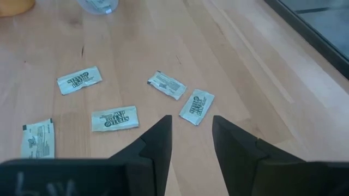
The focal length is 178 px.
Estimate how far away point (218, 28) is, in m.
0.393
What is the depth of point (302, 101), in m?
0.291
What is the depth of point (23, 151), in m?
0.204
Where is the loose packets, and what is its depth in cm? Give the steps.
Position in the image: (190, 122)
Edge pixels: (187, 100), (206, 111)
Apparent size = sqrt((206 - 187)^2 + (111 - 100)^2) = 22 px
True size: about 3.4 cm
Distance = focal length * true size / apparent size = 178 * 3.4 / 22 = 27.5 cm
